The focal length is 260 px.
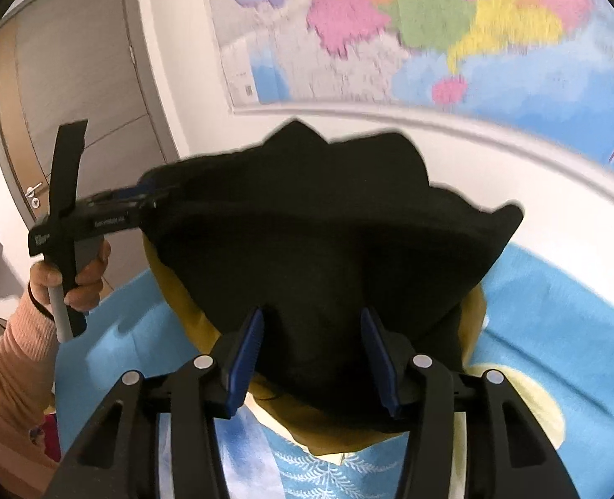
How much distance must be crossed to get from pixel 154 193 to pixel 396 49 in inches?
10.58

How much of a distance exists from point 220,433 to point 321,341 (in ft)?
0.461

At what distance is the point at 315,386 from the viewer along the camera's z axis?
101 millimetres

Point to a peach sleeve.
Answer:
(5, 356)

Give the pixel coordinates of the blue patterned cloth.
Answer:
[558, 314]

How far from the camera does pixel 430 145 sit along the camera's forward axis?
0.226 meters

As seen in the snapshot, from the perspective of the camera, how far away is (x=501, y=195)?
0.188m

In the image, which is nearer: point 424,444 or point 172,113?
point 424,444

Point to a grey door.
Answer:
[71,85]

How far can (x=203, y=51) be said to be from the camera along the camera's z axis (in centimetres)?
49.4

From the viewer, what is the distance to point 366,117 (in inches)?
10.68

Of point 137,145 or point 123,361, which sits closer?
point 123,361

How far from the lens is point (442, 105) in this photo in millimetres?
189

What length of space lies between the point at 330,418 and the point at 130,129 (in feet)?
4.413

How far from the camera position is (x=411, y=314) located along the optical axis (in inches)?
4.74

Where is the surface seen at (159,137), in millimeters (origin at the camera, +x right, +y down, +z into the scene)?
(-727, -553, 1030)

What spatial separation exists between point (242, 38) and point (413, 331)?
1.716 ft

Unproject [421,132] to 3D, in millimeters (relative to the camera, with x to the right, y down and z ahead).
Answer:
(117, -120, 226)

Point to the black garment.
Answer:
[329, 252]

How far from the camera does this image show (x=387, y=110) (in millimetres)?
243

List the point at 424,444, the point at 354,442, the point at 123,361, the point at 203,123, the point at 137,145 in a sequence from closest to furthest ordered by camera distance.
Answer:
the point at 424,444 → the point at 354,442 → the point at 123,361 → the point at 203,123 → the point at 137,145
